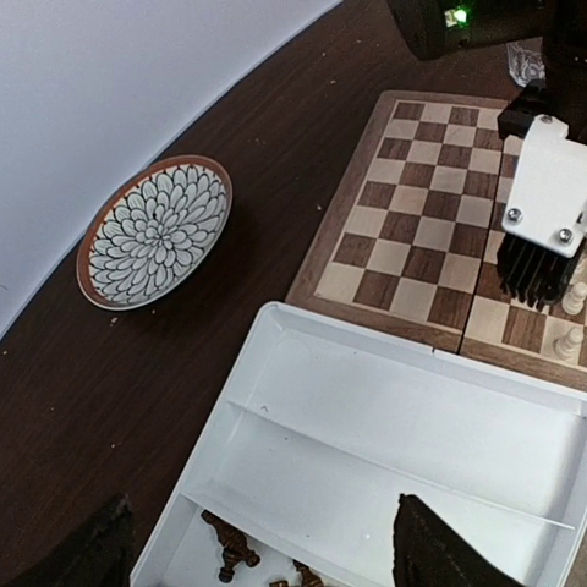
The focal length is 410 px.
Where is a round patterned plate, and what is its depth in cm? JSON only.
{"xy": [153, 232], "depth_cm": 46.4}
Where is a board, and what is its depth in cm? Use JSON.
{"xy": [400, 262], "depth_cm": 31.0}
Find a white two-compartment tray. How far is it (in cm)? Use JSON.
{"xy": [338, 416], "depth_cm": 29.6}
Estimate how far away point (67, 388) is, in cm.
42.5
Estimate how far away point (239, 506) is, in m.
0.292
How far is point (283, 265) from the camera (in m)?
0.383
